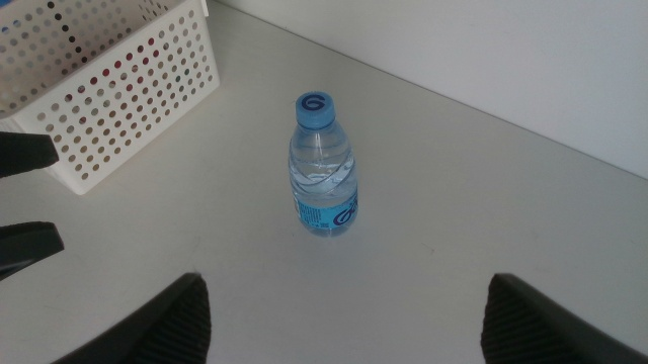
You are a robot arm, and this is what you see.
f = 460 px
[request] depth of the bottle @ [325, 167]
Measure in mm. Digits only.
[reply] 407
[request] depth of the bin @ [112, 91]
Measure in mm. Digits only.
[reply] 497
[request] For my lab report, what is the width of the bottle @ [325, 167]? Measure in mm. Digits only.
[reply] 61
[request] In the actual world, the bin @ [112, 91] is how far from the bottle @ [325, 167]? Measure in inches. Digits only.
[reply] 10.3
